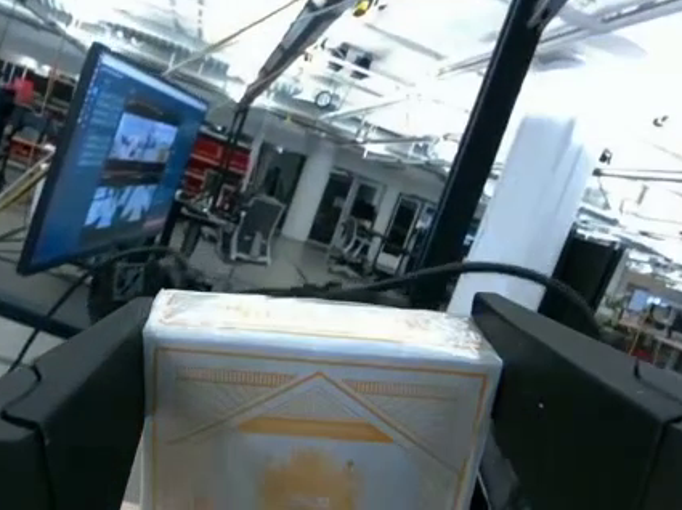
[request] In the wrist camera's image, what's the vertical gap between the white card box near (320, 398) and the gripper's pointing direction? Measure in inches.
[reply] 0.2 in down.
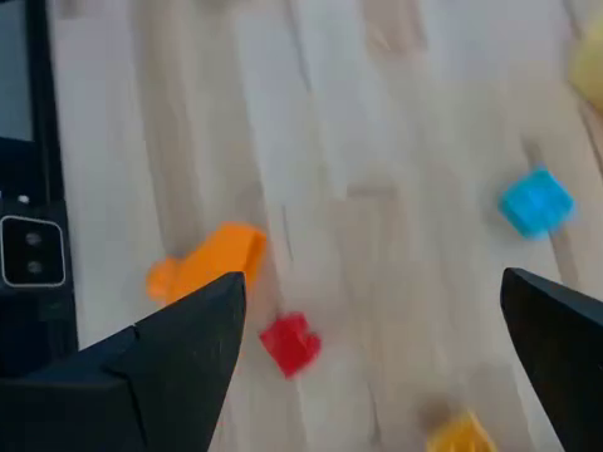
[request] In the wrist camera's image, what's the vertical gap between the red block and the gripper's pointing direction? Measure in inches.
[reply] 3.6 in down.
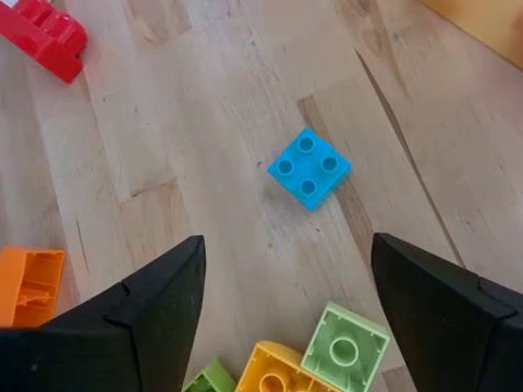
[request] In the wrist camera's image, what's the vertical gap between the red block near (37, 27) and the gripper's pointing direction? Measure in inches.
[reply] 3.1 in up.
